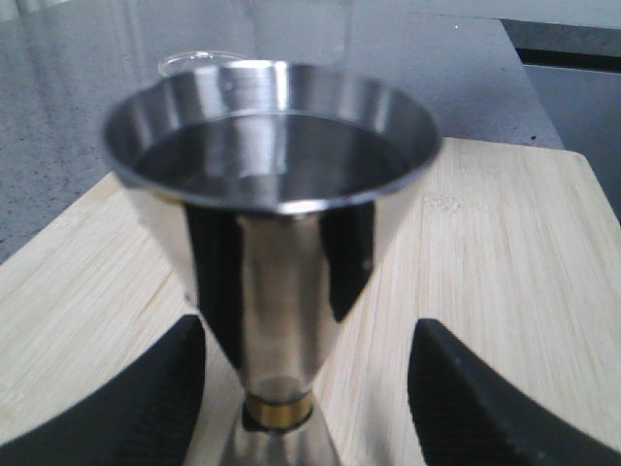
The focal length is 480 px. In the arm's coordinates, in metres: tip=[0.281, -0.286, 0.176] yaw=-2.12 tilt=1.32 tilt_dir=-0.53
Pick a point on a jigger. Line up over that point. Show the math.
Jigger: pixel (270, 174)
Going straight down, the gripper lands at: (309, 349)
Error right in the image ≈ -0.007 m
Error up in the image ≈ -0.002 m
Image right, in the arm's axes = (cos(yaw), sin(yaw)) = (cos(-2.12), sin(-2.12)) = (-0.522, -0.853)
Image up, in the arm's axes = (-sin(yaw), cos(yaw)) = (0.853, -0.522)
Move = error right × image right + error up × image up = -0.007 × (-0.522, -0.853) + (-0.002) × (0.853, -0.522) = (0.002, 0.007) m
Target = tip + move = (0.281, -0.286) + (0.002, 0.007) = (0.283, -0.279) m
Length of the move = √(0.002² + 0.007²) = 0.007 m
Already lined up (within 0.02 m)? 0.007 < 0.02, so yes
